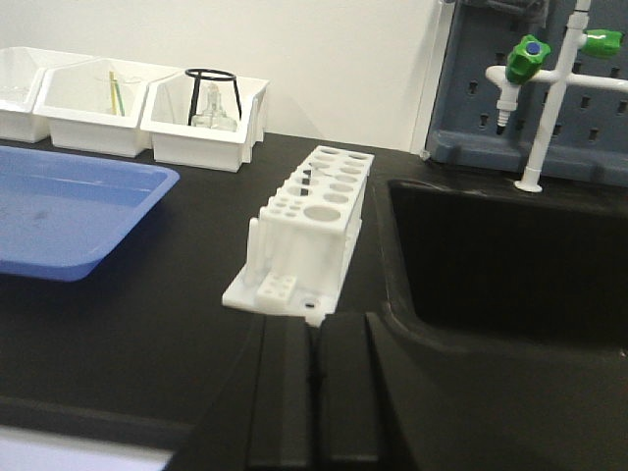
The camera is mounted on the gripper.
Camera-to-point at (553,39) range (inches)? A rough figure will do. Return JSON. Answer: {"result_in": 34}
Would you say the point at (592,160) or the point at (62,376) is farther from the camera? Return JSON. Answer: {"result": "point at (592,160)"}
Could you estimate how far the point at (20,337) is from the camera (inches)? A rough figure will do. Return JSON. Answer: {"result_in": 14}
What's nearer the camera in this picture, the point at (280,31) or the point at (273,360)? Return JSON. Answer: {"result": "point at (273,360)"}
